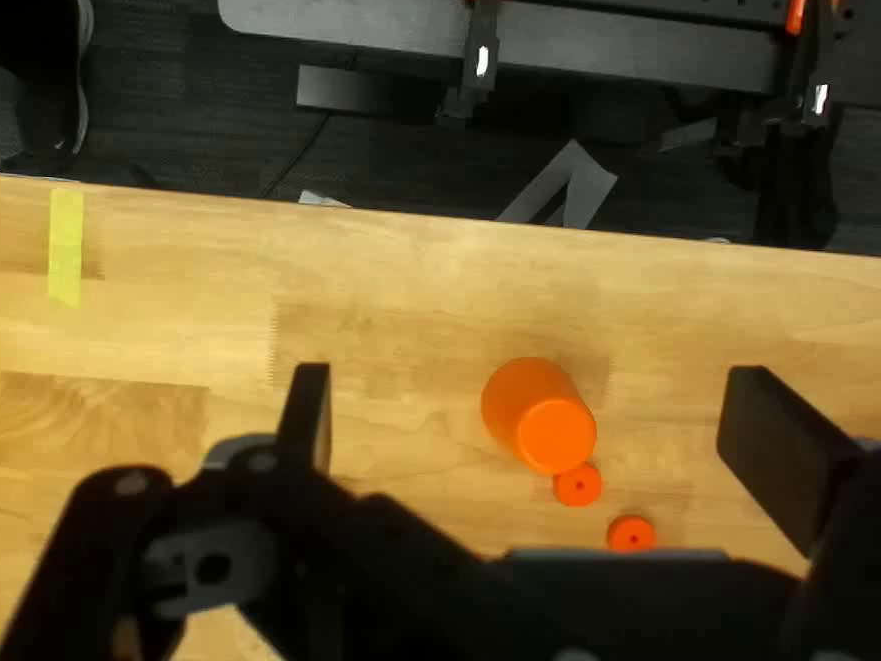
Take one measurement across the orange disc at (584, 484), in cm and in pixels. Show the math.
Real size ≈ 3.9 cm
Edge pixels: (555, 496), (600, 478)
Size in the image = √((600 − 555)² + (496 − 478)²) = 48 px
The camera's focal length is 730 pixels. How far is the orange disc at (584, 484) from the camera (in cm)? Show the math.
Distance from the camera = focal length × real size ÷ size in the image = 730 × 3.9 ÷ 48 = 59.3 cm
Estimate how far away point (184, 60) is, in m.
1.31
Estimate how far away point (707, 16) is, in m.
0.51
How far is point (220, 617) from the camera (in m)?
0.60
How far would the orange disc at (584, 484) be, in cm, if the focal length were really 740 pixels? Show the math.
Distance from the camera = focal length × real size ÷ size in the image = 740 × 3.9 ÷ 48 = 60.1 cm
